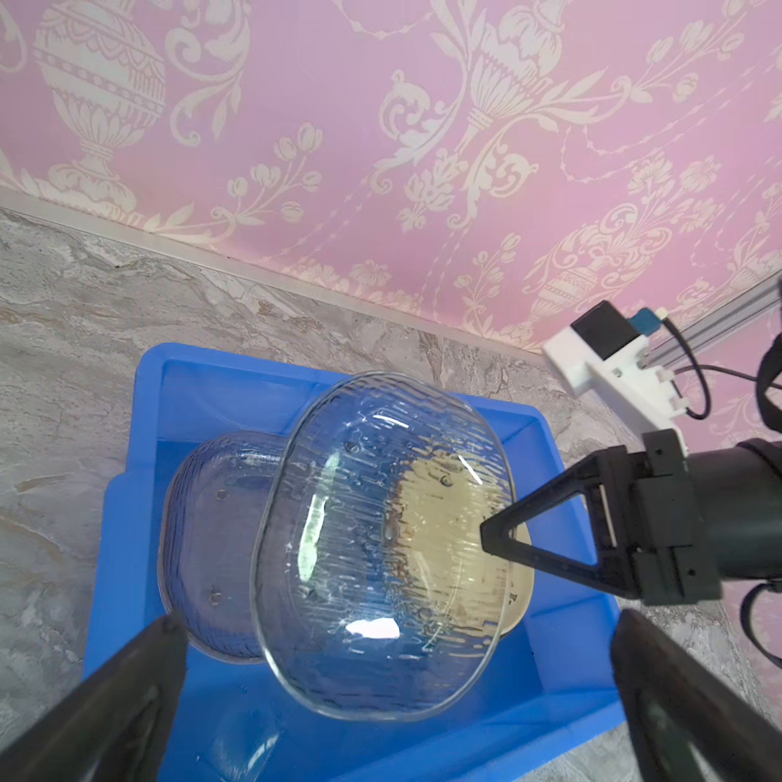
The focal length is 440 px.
**The blue plastic bin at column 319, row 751: how do the jaws need to move on all three axes to get there?
(A) 5cm to the right / 23cm down / 9cm forward
(B) 5cm to the left / 23cm down / 9cm forward
(C) 5cm to the left / 23cm up / 9cm forward
(D) 5cm to the right / 23cm up / 9cm forward**
B

